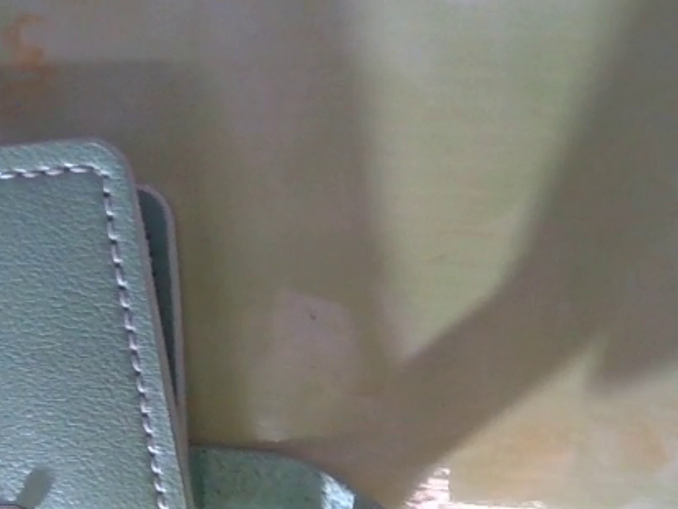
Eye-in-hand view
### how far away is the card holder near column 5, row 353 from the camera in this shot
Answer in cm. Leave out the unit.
8.7

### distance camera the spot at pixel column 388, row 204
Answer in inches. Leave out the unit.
3.6

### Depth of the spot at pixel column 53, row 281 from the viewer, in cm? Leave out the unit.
8.5

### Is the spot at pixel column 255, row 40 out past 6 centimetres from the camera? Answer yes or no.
Yes

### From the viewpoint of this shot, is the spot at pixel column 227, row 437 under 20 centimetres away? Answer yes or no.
Yes

